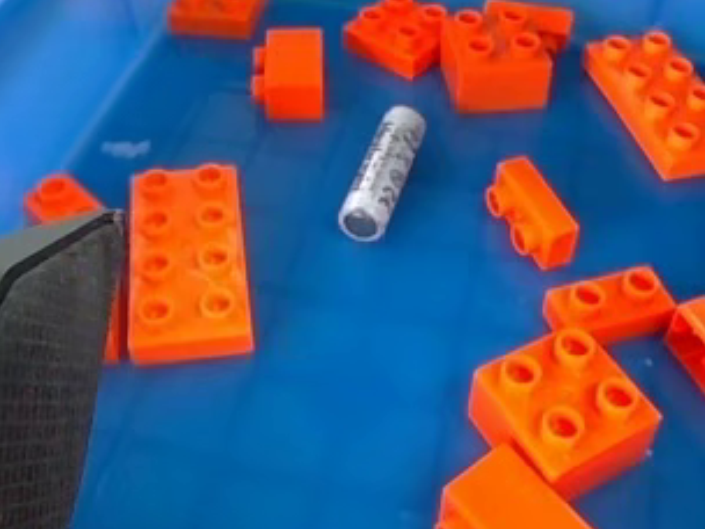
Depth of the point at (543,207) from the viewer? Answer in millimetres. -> 246mm.
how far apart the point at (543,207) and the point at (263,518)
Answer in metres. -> 0.108m.
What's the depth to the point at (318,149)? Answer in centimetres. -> 27.9cm.
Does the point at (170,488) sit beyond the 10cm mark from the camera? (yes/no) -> Yes.
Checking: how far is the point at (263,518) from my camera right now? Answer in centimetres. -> 20.4cm.
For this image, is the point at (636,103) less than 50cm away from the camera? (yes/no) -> Yes.
